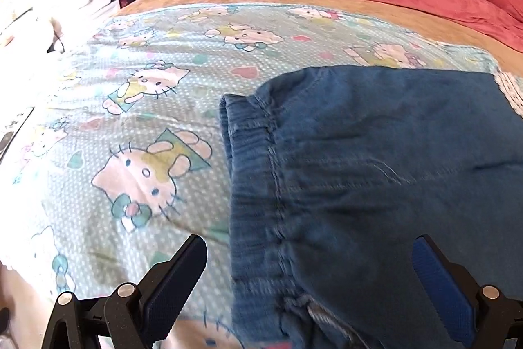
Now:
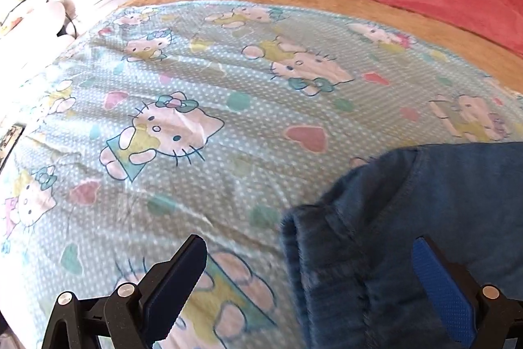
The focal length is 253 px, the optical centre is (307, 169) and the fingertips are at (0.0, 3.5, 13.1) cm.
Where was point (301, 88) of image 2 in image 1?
[243, 48]
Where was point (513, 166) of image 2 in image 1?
[422, 81]
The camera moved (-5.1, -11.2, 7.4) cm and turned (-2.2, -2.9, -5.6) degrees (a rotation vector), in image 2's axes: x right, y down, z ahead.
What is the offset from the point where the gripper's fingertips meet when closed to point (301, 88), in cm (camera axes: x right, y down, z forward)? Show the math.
Match in image 1: (243, 48)
Lens distortion: too large to triangulate
Depth by eye ~ 24.8 cm
Right of the camera ~ -0.7 cm
Down from the camera ~ -8.2 cm
From the fingertips = (right, down, depth) - fingertips = (-0.7, -8.2, 24.8) - (0.0, 3.5, 13.1) = (-0.7, -11.7, 11.7) cm
If I closed now, would that point be between the fingertips? no
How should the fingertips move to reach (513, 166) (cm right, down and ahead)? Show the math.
Match in image 1: (422, 81)
Lens distortion: too large to triangulate
Depth by eye ~ 21.8 cm
Right of the camera ~ 23.5 cm
Down from the camera ~ -0.4 cm
From the fingertips = (right, down, depth) - fingertips = (23.5, -0.4, 21.8) - (0.0, 3.5, 13.1) = (23.5, -3.9, 8.7) cm
If I closed now, would that point be between the fingertips? no
